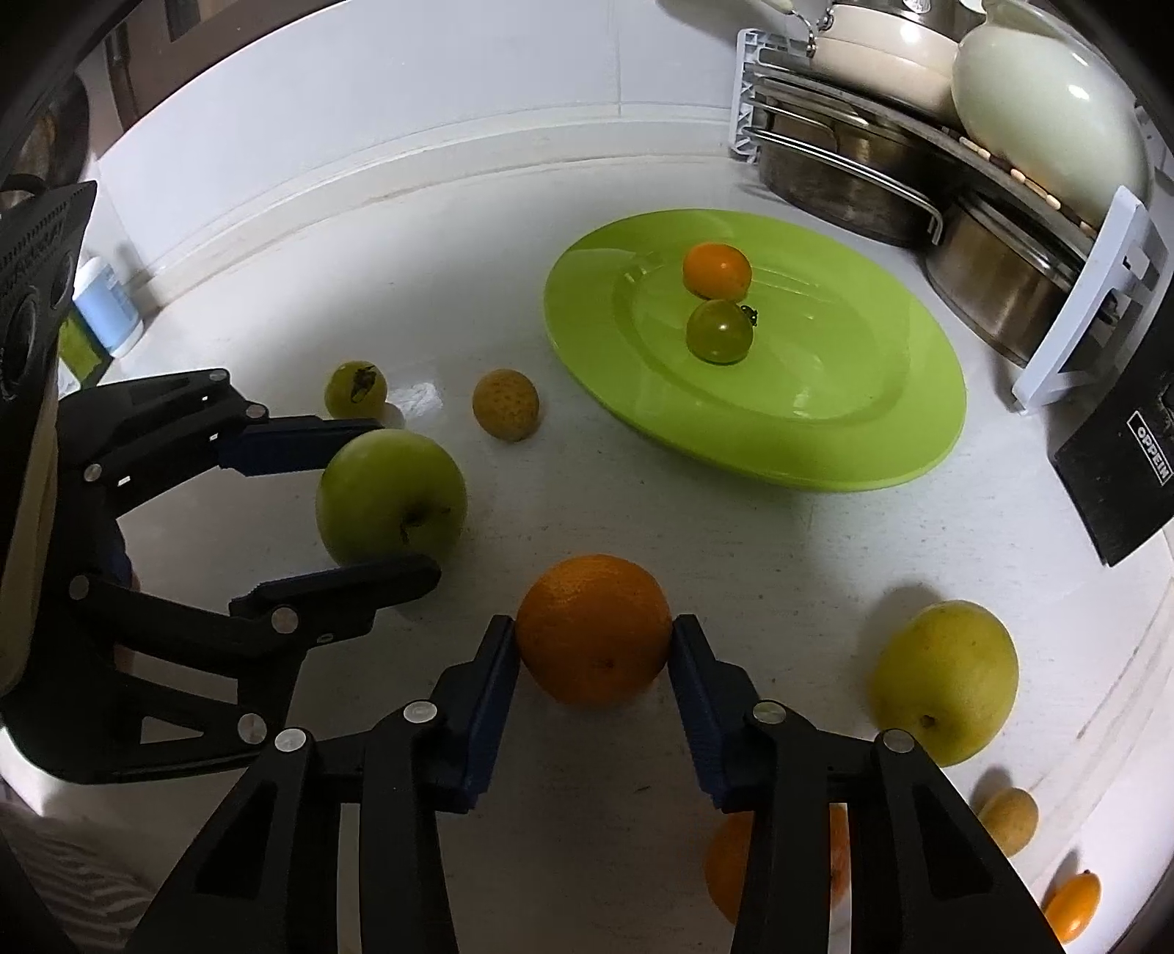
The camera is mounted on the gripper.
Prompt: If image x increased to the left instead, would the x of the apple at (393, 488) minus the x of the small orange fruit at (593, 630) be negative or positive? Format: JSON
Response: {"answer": "positive"}

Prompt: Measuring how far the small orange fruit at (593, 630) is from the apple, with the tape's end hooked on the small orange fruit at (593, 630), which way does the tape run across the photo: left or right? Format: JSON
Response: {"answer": "left"}

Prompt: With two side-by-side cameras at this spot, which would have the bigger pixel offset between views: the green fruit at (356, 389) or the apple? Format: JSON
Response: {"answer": "the apple"}

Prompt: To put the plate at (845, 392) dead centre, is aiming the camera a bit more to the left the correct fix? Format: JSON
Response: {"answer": "no"}

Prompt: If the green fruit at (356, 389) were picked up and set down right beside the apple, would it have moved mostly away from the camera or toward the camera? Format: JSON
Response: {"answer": "toward the camera"}

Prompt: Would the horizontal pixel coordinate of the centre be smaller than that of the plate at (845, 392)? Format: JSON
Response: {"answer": "yes"}

